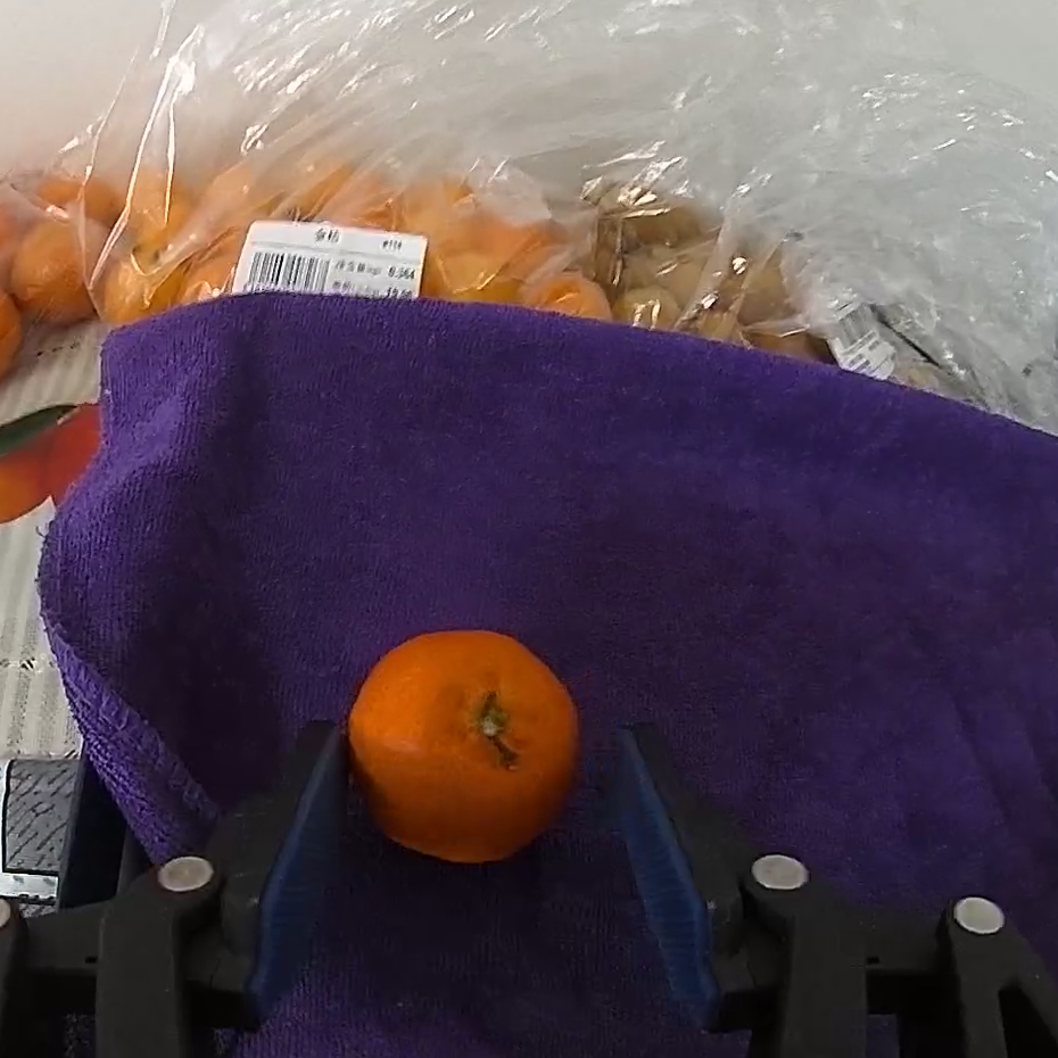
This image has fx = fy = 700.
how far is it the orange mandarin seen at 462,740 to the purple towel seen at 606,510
They're about 9.2 cm apart.
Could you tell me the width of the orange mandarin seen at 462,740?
Around 3.8 cm across.
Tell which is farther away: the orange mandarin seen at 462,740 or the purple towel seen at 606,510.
It's the purple towel.
